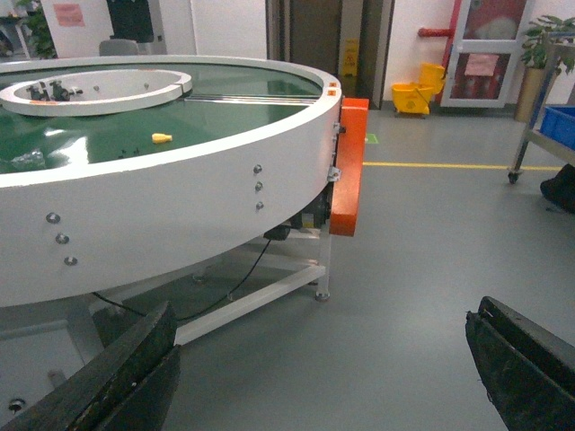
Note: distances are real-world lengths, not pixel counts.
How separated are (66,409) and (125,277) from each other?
26.92 inches

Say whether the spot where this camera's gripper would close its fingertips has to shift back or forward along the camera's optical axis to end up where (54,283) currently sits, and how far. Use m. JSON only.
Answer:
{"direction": "forward", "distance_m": 0.535}

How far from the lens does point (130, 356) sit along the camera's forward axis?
7.7cm

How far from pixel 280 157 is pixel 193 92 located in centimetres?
70.7

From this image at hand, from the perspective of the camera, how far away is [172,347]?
10.1 cm

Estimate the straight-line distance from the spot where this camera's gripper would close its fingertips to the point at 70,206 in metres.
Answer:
0.616

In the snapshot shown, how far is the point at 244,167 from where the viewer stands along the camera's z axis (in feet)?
2.470

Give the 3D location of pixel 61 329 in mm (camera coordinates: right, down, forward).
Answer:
(-498, 223, 777)

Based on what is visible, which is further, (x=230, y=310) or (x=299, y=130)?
(x=230, y=310)

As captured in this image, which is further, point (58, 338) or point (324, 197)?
point (324, 197)

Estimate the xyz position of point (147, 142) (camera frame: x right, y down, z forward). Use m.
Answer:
(-0.351, -0.198, 0.870)

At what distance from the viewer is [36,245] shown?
0.595m

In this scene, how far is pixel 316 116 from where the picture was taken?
914 millimetres

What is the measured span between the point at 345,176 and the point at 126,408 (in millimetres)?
1072

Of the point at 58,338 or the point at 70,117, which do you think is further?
the point at 70,117

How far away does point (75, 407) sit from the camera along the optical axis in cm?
6.6

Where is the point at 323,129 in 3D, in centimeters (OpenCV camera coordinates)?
(7.7, -25.3, 96.8)

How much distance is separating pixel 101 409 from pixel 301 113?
2.971 ft

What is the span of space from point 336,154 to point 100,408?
1089mm

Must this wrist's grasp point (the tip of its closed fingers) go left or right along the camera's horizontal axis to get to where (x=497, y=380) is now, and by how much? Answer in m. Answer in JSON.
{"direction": "right", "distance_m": 0.041}

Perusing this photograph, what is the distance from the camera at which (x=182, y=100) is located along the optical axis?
121.8cm

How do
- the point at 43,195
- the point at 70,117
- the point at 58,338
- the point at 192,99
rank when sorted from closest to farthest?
the point at 43,195 < the point at 58,338 < the point at 70,117 < the point at 192,99

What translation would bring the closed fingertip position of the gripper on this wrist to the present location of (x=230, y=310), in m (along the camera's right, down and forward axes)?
(-0.224, 0.264, 1.124)

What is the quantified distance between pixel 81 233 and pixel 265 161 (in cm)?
37.7

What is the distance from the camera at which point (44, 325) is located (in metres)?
0.766

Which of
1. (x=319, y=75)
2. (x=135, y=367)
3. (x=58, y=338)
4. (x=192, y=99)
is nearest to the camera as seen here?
(x=135, y=367)

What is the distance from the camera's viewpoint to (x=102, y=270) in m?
0.661
